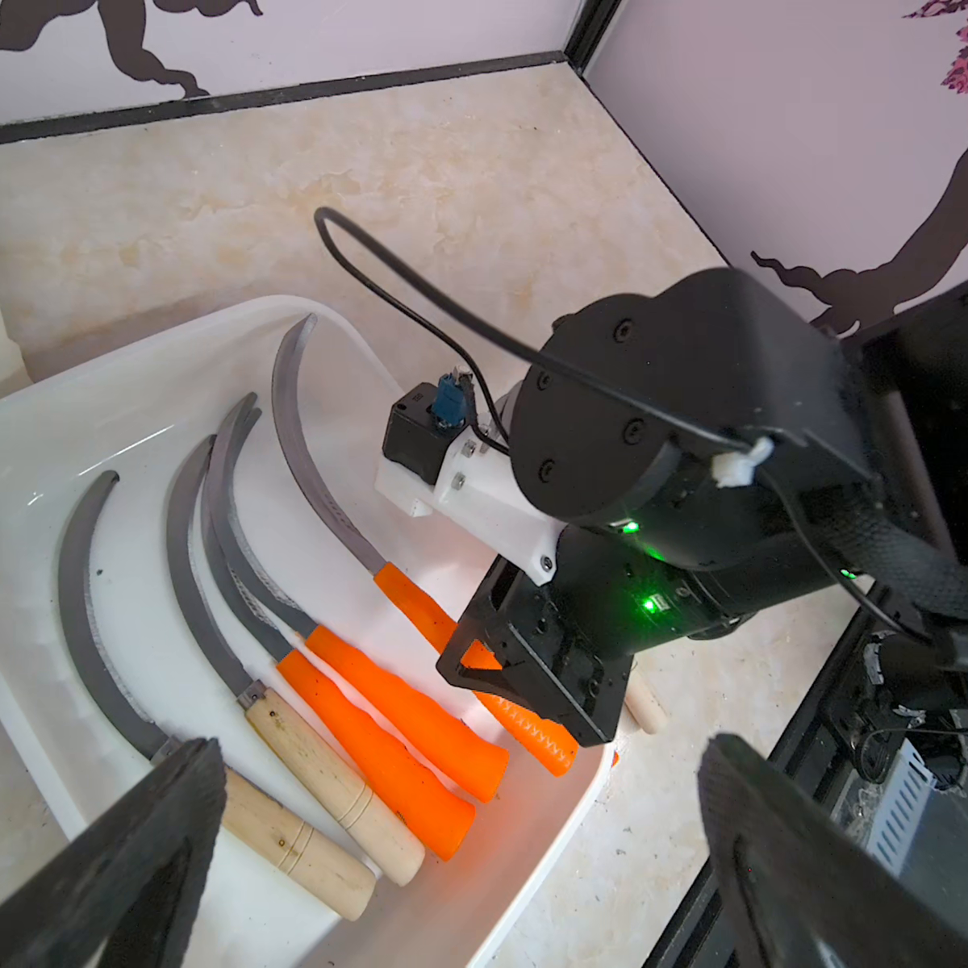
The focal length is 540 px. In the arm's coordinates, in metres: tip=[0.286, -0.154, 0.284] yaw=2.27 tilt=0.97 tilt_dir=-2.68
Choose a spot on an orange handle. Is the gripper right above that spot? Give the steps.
Orange handle: pixel (436, 815)
Where the gripper would land: (312, 757)
Error right in the image ~ 0.073 m
Error up in the image ~ -0.027 m
Image right, in the arm's axes = (cos(yaw), sin(yaw)) = (cos(2.27), sin(2.27)) = (-0.644, 0.765)
Image up, in the arm's axes = (-sin(yaw), cos(yaw)) = (-0.765, -0.644)
Move = error right * image right + error up * image up = 0.073 * (-0.644, 0.765) + (-0.027) * (-0.765, -0.644) = (-0.026, 0.073) m
Goal = tip + move = (0.286, -0.154) + (-0.026, 0.073) = (0.260, -0.081) m
Distance to move = sqrt((-0.026)**2 + 0.073**2) = 0.077 m
Lined up (within 0.02 m)? 0.077 >= 0.02, so no
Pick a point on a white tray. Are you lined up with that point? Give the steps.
White tray: pixel (119, 415)
Where the gripper would land: (312, 757)
Error right in the image ~ -0.140 m
Error up in the image ~ 0.179 m
Image right, in the arm's axes = (cos(yaw), sin(yaw)) = (cos(2.27), sin(2.27)) = (-0.644, 0.765)
Image up, in the arm's axes = (-sin(yaw), cos(yaw)) = (-0.765, -0.644)
Move = error right * image right + error up * image up = -0.140 * (-0.644, 0.765) + 0.179 * (-0.765, -0.644) = (-0.047, -0.222) m
Goal = tip + move = (0.286, -0.154) + (-0.047, -0.222) = (0.239, -0.376) m
Distance to move = sqrt((-0.047)**2 + (-0.222)**2) = 0.227 m
Lined up (within 0.02 m)? 0.227 >= 0.02, so no
